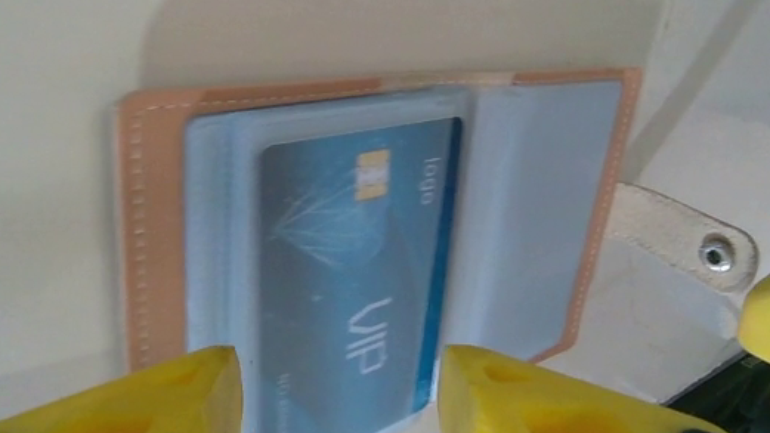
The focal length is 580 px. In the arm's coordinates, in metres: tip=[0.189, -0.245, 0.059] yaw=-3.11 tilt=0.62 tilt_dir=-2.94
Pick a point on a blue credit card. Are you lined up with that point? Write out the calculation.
Blue credit card: pixel (356, 204)
Where the gripper would land if lowered straight down: (252, 289)
Gap right in the picture ~ 0.024 m
Gap up in the picture ~ 0.013 m
Picture right, in the arm's axes = (cos(yaw), sin(yaw)) = (cos(-3.11), sin(-3.11)) = (-1.000, -0.032)
Picture up, in the arm's axes = (-sin(yaw), cos(yaw)) = (0.032, -1.000)
Move = gap right * picture right + gap up * picture up = 0.024 * (-1.000, -0.032) + 0.013 * (0.032, -1.000) = (-0.024, -0.014) m
New position = tip + move = (0.189, -0.245) + (-0.024, -0.014) = (0.165, -0.259) m
Distance to move = sqrt((-0.024)**2 + (-0.014)**2) = 0.028 m
Lined up (within 0.02 m)? 0.028 >= 0.02, so no
